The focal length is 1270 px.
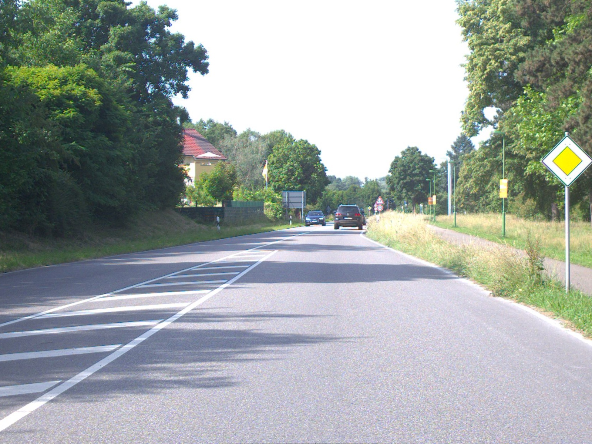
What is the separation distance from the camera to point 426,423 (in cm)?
920

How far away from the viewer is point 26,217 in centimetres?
4479

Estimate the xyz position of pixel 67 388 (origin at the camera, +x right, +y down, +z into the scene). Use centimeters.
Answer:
(-193, 140, 1072)

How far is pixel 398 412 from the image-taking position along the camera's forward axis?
960 cm

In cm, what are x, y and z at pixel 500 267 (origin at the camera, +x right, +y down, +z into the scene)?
(382, 85, 2368)

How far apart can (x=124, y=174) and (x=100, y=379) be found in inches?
1603

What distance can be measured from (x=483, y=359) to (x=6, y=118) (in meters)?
30.5

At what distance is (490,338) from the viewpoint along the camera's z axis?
49.9 ft

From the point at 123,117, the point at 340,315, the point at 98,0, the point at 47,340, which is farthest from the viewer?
the point at 98,0

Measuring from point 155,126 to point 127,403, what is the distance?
58783mm

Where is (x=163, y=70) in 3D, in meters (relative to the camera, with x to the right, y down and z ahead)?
(-6.88, -7.78, 65.68)

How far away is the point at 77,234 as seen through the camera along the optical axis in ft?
155

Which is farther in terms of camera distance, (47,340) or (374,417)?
(47,340)

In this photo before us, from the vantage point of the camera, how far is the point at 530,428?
29.5 ft

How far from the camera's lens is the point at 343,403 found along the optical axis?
32.7 ft

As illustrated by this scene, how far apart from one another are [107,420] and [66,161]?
38225 mm

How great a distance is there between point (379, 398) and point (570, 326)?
22.8 feet

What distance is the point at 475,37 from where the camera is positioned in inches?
2776

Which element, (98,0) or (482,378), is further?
(98,0)

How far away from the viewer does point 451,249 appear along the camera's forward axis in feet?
114

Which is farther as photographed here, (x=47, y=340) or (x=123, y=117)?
(x=123, y=117)

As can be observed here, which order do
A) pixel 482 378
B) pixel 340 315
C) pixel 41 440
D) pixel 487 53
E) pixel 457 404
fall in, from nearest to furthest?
1. pixel 41 440
2. pixel 457 404
3. pixel 482 378
4. pixel 340 315
5. pixel 487 53

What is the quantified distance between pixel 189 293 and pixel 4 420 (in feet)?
42.7
